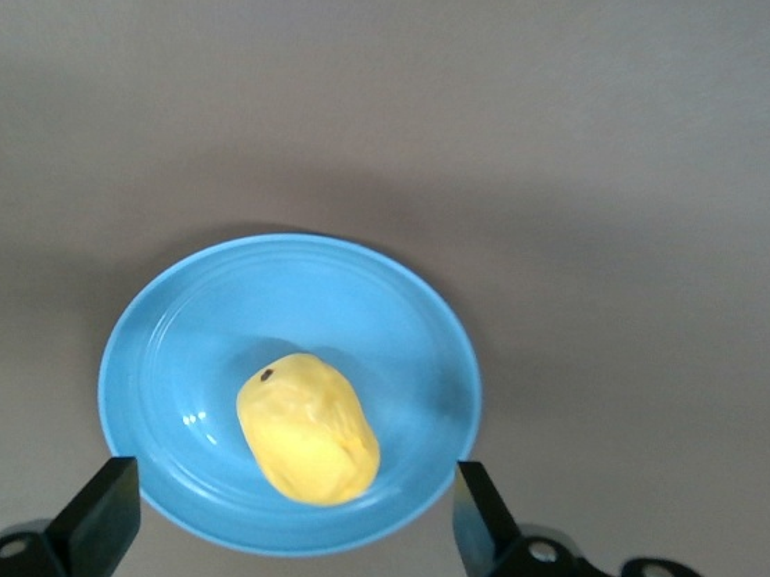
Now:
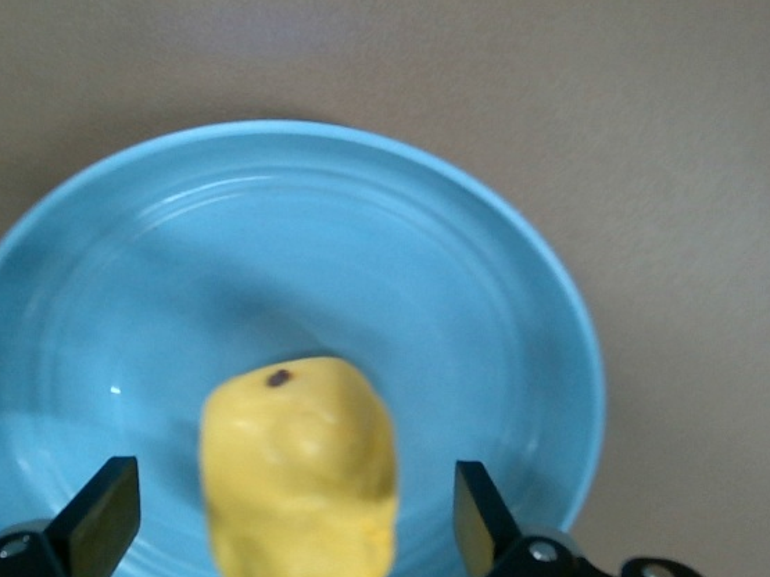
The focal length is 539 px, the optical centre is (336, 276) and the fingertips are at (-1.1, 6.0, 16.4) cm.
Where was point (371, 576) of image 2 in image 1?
[354, 467]
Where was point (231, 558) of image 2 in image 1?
[274, 476]
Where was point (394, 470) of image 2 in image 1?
[355, 413]
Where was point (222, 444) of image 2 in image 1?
[248, 419]
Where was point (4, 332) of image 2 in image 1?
[121, 392]
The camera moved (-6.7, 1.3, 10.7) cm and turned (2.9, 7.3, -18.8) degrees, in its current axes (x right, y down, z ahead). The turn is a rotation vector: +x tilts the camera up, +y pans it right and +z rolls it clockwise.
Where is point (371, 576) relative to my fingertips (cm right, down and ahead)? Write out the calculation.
Same point in image 1: (354, 467)
Lens distortion: small
Without the rotation = (354, 467) rotated by (-2.9, -7.3, 18.8) degrees = (217, 484)
Parallax in x = 217 - 371 = -154 px
Pixels from centre = 217 - 336 = -119 px
Depth = (focal length * move right - pixels from centre * move ahead) / parallax = (539 * (-6.7) - (-119) * 10.7) / (-154) = (-3611.3 - (-1273.3)) / (-154) = -2338 / (-154) = 15.2 cm
Right of the camera = (x - centre x) * depth / focal length = (371 - 336) * 15.2 / 539 = 1.0 cm
Down from the camera = (y - centre y) * depth / focal length = (576 - 276) * 15.2 / 539 = 8.5 cm
Offset = (right, down, depth) - fingertips = (1.0, 8.5, 15.2) - (-1.1, 6.0, 16.4) = (2.1, 2.5, -1.2) cm
Is that point where the fingertips would close? no
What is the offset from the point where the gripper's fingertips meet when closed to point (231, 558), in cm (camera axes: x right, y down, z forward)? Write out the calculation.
Same point in image 1: (274, 476)
Lens distortion: small
Without the rotation = (274, 476) rotated by (-2.9, -7.3, 18.8) degrees = (133, 470)
Parallax in x = 133 - 231 = -98 px
Pixels from centre = 133 - 336 = -203 px
Depth = (focal length * move right - pixels from centre * move ahead) / parallax = (539 * (-6.7) - (-203) * 10.7) / (-98) = (-3611.3 - (-2172.1)) / (-98) = -1439.2 / (-98) = 14.7 cm
Right of the camera = (x - centre x) * depth / focal length = (231 - 336) * 14.7 / 539 = -2.9 cm
Down from the camera = (y - centre y) * depth / focal length = (558 - 276) * 14.7 / 539 = 7.7 cm
Offset = (right, down, depth) - fingertips = (-2.9, 7.7, 14.7) - (-1.1, 6.0, 16.4) = (-1.8, 1.7, -1.7) cm
Is that point where the fingertips would close? maybe
